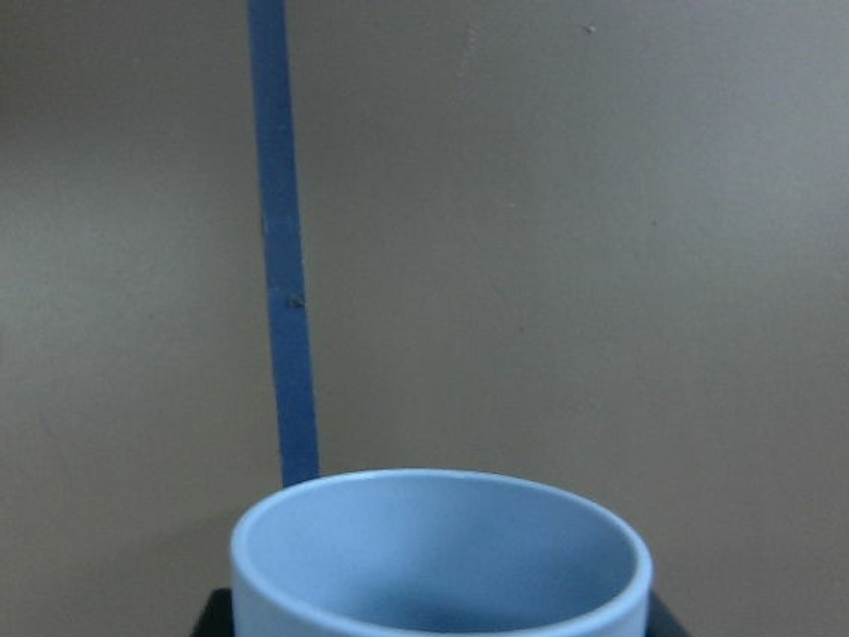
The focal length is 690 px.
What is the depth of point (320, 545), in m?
0.170
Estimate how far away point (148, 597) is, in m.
0.178
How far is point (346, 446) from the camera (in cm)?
18.7
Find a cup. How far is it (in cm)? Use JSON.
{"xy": [402, 591], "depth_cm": 17.1}
